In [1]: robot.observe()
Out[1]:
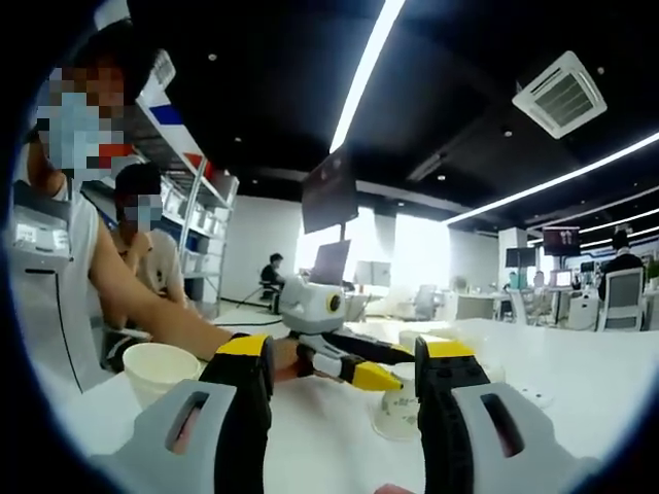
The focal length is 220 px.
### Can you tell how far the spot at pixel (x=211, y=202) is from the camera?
Around 2.95 m.

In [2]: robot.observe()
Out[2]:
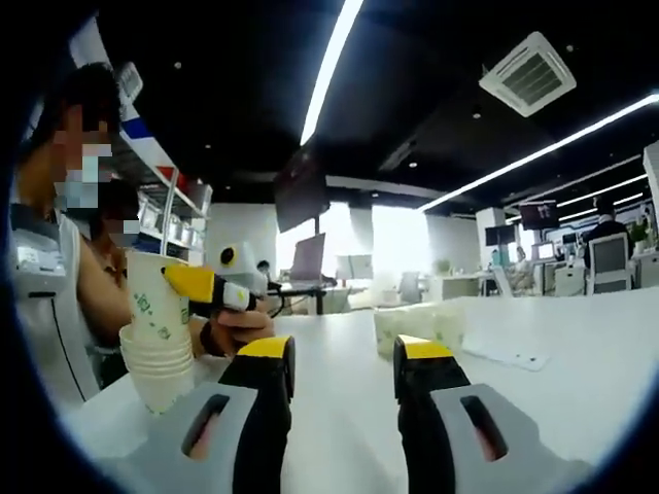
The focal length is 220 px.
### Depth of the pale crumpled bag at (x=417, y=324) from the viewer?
Roughly 0.34 m.

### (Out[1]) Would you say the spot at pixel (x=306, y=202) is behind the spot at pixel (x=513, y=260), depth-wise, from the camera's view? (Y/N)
N.

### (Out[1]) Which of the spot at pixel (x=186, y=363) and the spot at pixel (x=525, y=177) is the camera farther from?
The spot at pixel (x=525, y=177) is the farther one.

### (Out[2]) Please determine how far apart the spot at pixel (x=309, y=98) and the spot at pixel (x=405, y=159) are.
About 2.13 m apart.

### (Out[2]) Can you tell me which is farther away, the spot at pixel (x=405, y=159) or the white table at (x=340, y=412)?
The spot at pixel (x=405, y=159), it's more distant.

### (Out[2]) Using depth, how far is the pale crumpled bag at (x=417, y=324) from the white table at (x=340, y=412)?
Around 0.20 m, point to point.

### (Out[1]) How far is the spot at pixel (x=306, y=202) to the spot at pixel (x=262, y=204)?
Looks like 3.97 m.

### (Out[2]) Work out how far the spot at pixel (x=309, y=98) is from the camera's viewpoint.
Approximately 2.15 m.

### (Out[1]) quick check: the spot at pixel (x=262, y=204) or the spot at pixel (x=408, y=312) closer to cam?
The spot at pixel (x=408, y=312), it seems.

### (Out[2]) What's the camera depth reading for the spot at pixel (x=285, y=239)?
Roughly 4.73 m.

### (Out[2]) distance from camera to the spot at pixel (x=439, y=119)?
The depth is 2.46 m.

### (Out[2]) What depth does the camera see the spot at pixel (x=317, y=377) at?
0.29 m or so.

